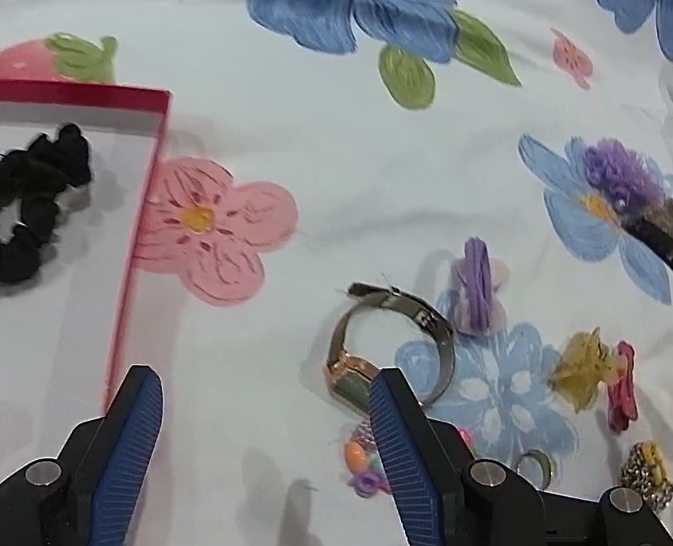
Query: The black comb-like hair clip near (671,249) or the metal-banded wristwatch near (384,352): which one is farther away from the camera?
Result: black comb-like hair clip
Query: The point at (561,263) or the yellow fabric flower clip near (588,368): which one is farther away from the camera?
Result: point at (561,263)
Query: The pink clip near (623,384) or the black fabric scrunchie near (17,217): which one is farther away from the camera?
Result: pink clip
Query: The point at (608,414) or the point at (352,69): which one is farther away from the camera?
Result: point at (352,69)
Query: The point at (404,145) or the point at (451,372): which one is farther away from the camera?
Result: point at (404,145)
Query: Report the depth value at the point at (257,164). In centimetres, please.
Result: 24.5
